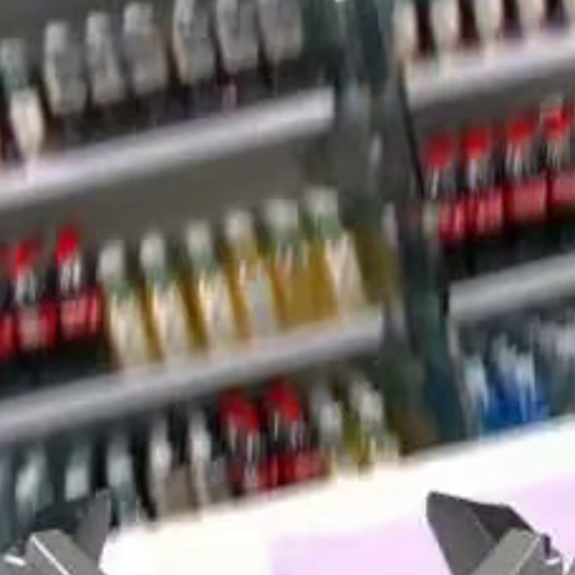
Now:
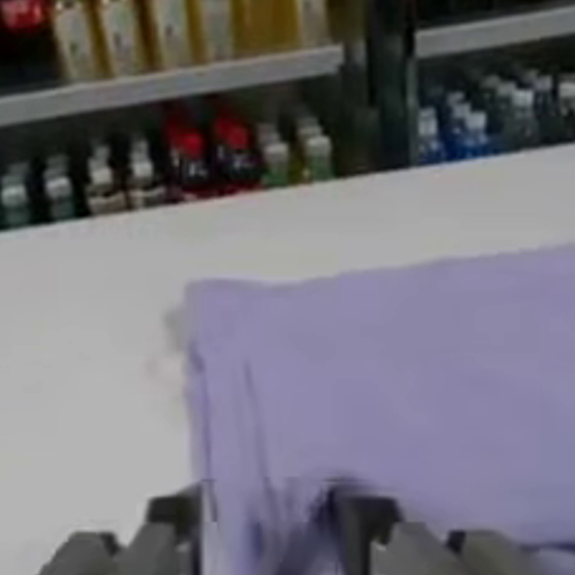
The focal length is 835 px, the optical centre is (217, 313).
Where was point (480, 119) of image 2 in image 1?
[527, 361]
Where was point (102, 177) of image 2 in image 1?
[162, 458]
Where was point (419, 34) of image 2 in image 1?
[453, 291]
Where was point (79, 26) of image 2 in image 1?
[132, 320]
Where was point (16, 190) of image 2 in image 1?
[80, 474]
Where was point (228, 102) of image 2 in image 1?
[280, 373]
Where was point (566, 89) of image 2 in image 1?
out of view
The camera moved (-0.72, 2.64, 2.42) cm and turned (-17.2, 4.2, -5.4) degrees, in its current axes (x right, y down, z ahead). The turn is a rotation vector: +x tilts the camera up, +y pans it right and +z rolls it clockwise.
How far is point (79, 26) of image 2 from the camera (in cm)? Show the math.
Match in image 1: (132, 320)
Lens distortion: small
With the camera's turn undone = (132, 320) rotated by (17.2, -4.2, 5.4) degrees = (76, 49)
Shift in y = 49 − 26 = 23 px
Pixels from centre = 49 − 313 = -264 px
Depth = (focal length × move down − pixels from centre × move ahead) ÷ shift = (835 × 2.64 − (-264) × 2.42) ÷ 23 = (2204.4 − (-638.88)) ÷ 23 = 2843.28 ÷ 23 = 123.6 cm
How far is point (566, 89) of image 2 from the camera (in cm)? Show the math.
Match in image 1: out of view, so can't triangulate
Estimated depth ≈ 136.8 cm
